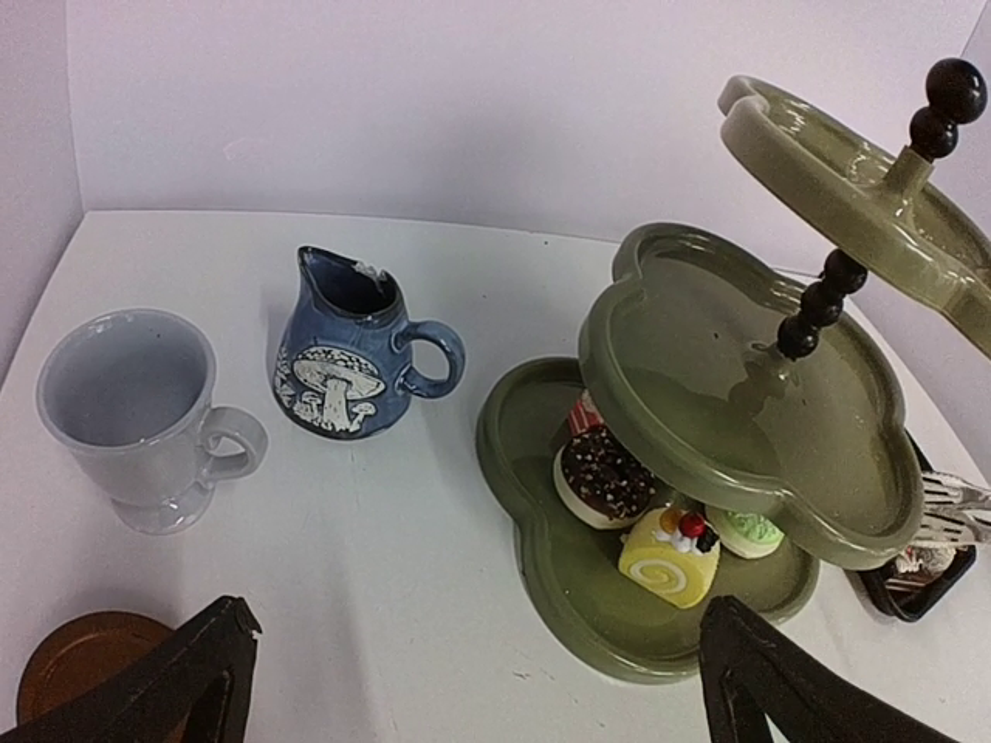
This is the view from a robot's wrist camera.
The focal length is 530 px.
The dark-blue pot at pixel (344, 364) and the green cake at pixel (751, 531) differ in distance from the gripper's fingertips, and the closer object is the dark-blue pot.
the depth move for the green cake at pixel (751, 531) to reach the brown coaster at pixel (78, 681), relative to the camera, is closer
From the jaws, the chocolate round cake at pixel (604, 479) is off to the right as seen in the photo.
